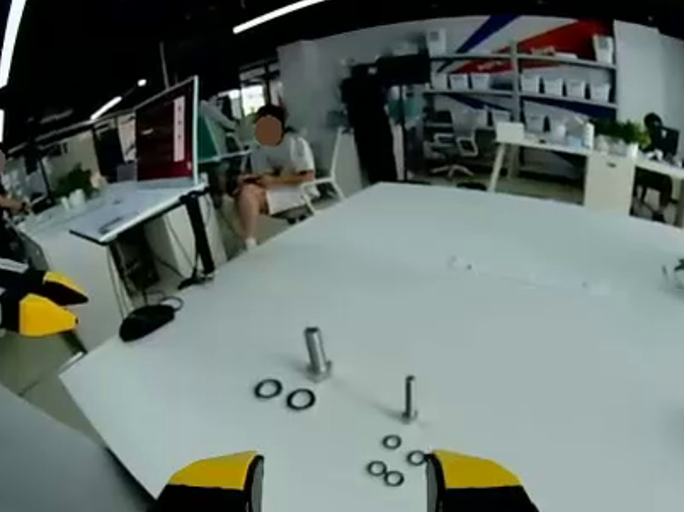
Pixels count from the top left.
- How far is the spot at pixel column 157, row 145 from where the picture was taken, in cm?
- Roughly 79 centimetres
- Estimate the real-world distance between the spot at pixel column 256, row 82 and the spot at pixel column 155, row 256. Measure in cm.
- Roughly 435 centimetres
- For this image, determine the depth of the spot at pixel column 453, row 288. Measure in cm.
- Roughly 56 centimetres
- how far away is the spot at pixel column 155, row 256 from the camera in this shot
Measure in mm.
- Roughly 2266 millimetres
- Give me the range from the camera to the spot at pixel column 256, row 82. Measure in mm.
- Roughly 5473 millimetres
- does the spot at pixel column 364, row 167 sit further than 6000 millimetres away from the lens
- No
